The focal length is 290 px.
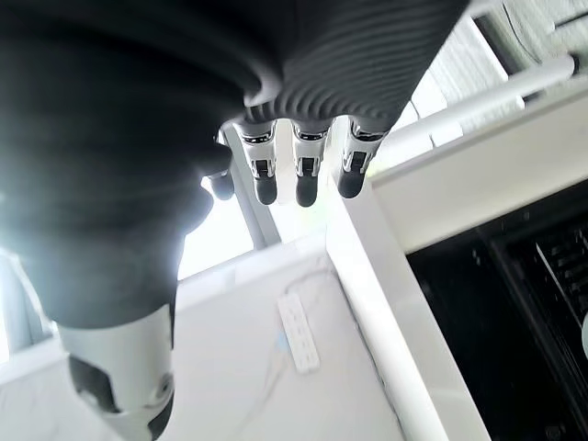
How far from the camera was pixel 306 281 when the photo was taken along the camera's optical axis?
895 mm

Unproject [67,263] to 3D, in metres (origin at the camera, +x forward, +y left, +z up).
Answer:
(0.052, 0.038, -0.005)

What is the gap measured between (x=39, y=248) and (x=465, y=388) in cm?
41.9

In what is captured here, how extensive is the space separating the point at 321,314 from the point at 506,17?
1.11 metres

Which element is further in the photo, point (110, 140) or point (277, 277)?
point (277, 277)

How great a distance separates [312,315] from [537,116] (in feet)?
2.26

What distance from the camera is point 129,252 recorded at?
56mm

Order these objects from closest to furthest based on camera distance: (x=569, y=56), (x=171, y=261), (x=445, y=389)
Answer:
(x=171, y=261), (x=445, y=389), (x=569, y=56)

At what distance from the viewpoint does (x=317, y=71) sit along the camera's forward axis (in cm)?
7.8

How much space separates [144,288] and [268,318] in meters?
0.87

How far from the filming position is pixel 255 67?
6.2 centimetres

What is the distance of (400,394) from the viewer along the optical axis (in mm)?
569

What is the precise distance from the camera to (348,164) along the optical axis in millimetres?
159

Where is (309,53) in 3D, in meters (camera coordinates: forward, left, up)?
(0.070, -0.007, 0.044)

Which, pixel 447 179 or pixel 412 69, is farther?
pixel 447 179

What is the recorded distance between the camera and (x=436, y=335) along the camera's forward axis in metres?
0.34

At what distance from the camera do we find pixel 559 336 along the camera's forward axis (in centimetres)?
36.4

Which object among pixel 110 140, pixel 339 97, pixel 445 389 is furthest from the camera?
pixel 445 389

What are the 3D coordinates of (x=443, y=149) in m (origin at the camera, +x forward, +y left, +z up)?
(0.406, -0.228, 0.121)

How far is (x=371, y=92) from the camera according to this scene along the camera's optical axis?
0.09 metres

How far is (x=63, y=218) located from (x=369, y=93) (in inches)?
3.29

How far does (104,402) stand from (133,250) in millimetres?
35

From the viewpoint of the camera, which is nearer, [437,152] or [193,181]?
[193,181]
